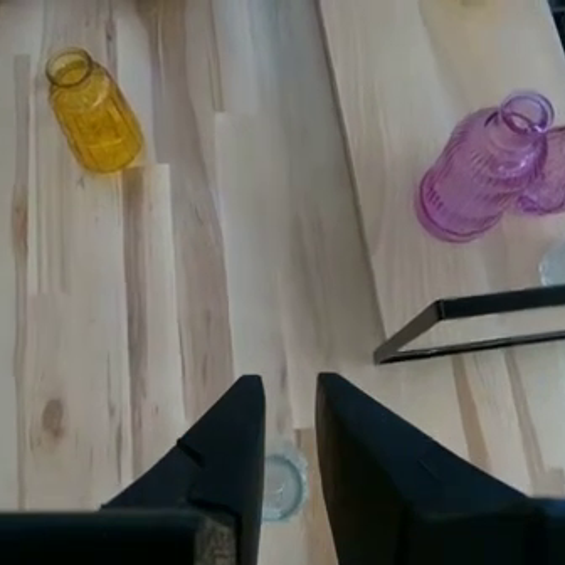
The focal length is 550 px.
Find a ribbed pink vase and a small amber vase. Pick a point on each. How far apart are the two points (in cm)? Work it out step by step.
Ribbed pink vase: pixel (488, 167), depth ≈ 34.3 cm
Small amber vase: pixel (91, 110), depth ≈ 43.0 cm
Difference in the image plane ≈ 28.3 cm
Depth difference = 43.0 − 34.3 = 8.7 cm
Distance = √(difference in the image plane² + depth difference²) = √(28.3² + 8.7²) = 29.6 cm
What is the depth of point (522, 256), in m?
0.42
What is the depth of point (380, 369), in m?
0.45
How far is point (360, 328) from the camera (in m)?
0.46
